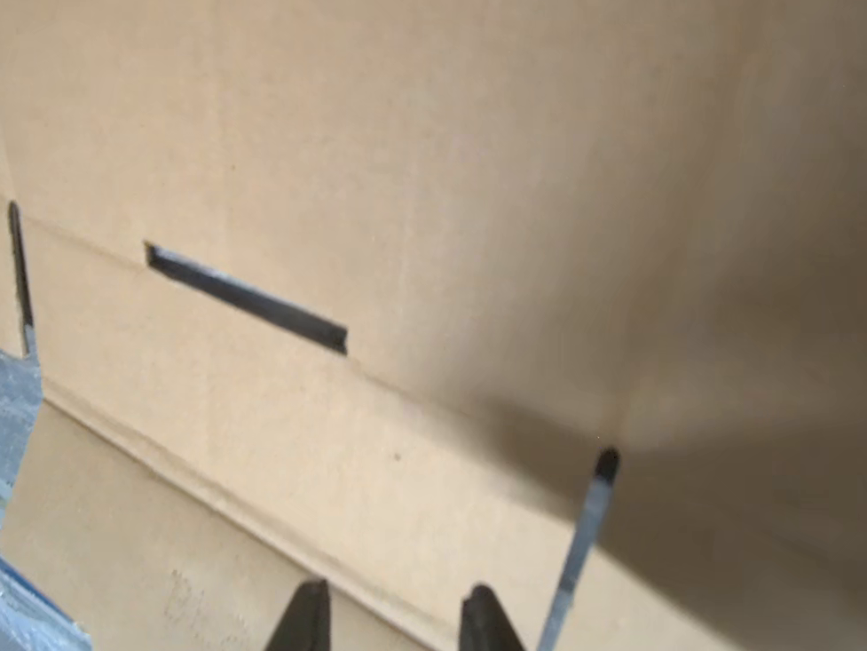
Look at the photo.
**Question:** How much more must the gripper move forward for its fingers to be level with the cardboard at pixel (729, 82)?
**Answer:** 13 mm

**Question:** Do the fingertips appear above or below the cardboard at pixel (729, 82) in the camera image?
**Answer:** Below

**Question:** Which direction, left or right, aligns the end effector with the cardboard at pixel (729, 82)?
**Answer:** Right

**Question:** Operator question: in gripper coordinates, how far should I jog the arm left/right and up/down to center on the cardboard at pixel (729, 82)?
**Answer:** 42 mm to the right, 74 mm up

